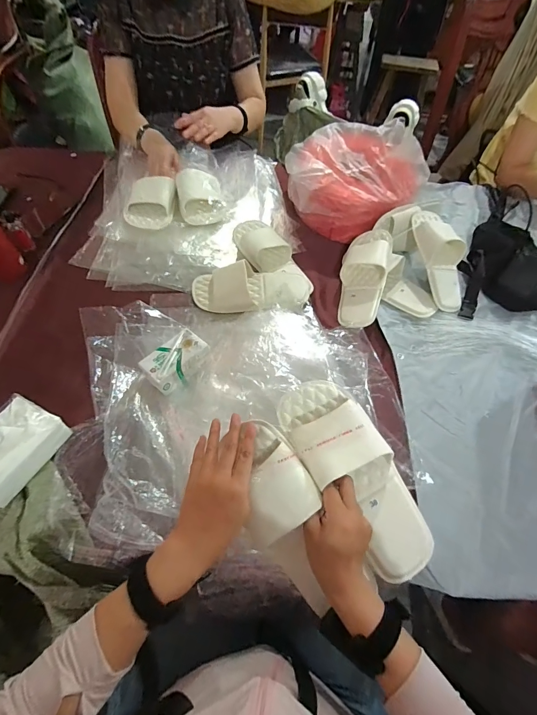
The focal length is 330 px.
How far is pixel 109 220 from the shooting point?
2.504ft

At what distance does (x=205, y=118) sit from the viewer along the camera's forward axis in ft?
2.686

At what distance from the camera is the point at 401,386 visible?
2.006 feet

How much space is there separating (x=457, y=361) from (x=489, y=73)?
3.417 ft

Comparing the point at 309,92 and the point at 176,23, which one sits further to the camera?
the point at 309,92

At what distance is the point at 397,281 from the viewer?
2.393 feet

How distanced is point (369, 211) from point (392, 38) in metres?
1.833

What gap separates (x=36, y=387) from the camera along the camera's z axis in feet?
1.890

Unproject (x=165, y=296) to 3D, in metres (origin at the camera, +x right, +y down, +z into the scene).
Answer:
(-0.211, -0.125, 0.683)

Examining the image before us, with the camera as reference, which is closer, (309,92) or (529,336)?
(529,336)

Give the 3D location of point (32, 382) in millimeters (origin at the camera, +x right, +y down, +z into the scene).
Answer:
(-409, 43, 580)

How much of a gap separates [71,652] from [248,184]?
2.990 ft

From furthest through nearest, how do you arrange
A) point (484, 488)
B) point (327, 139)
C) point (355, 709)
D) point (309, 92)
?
point (309, 92) → point (327, 139) → point (484, 488) → point (355, 709)

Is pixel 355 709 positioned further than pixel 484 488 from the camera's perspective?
No

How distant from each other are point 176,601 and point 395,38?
8.428 feet

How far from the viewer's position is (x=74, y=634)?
0.313m

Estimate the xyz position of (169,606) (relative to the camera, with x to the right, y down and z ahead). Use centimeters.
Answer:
(-10.0, 25.0, 33.6)

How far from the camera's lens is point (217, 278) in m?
0.670

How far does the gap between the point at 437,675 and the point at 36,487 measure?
0.524 meters

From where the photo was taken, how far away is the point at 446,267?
709mm

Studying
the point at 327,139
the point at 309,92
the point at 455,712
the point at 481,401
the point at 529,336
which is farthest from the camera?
the point at 309,92

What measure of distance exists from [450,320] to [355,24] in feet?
6.878

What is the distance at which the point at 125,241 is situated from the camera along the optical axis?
710mm
